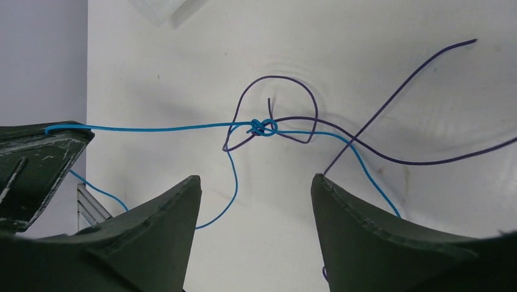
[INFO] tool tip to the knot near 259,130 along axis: 8.7 cm.
